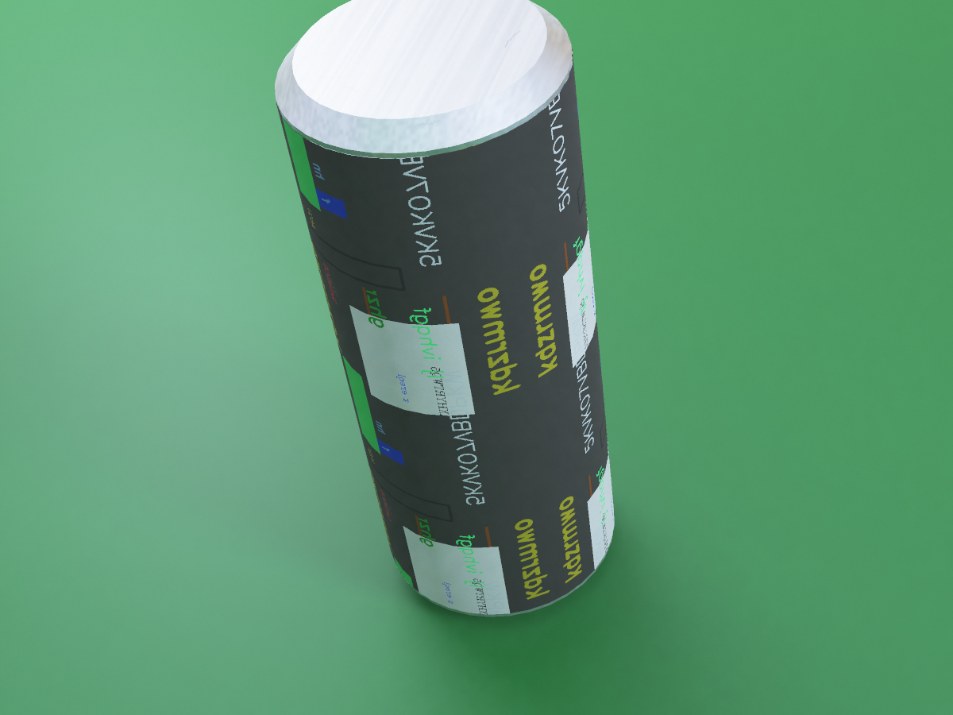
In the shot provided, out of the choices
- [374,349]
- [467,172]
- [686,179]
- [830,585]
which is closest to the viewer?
[467,172]

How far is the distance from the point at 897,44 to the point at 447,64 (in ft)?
0.893

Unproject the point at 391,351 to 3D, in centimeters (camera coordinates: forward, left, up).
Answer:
(27.4, 1.6, 0.1)

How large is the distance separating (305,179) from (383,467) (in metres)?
0.073

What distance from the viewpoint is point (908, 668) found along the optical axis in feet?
1.011

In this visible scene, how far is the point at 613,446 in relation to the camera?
364mm

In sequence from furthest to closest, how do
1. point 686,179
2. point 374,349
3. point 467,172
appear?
point 686,179
point 374,349
point 467,172

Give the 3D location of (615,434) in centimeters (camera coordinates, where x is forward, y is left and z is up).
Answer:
(36.7, -3.5, -1.9)

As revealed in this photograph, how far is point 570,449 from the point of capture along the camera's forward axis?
0.984 feet

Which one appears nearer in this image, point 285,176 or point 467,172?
point 467,172

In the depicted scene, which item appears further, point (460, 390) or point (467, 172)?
point (460, 390)

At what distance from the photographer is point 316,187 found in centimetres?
25.6

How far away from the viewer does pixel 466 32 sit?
0.258 metres

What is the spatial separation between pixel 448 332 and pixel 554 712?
9.3 cm

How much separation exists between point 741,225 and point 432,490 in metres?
0.161

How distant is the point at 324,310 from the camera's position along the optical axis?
1.364 ft

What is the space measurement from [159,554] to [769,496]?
14.7 centimetres

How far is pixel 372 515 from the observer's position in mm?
358

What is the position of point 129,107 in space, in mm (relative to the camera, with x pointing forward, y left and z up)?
(507, 120, 86)

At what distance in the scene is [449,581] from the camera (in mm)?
321

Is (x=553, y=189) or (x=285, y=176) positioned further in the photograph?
(x=285, y=176)

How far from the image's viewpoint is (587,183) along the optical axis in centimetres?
44.4

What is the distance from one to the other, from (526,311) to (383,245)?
3.1 cm
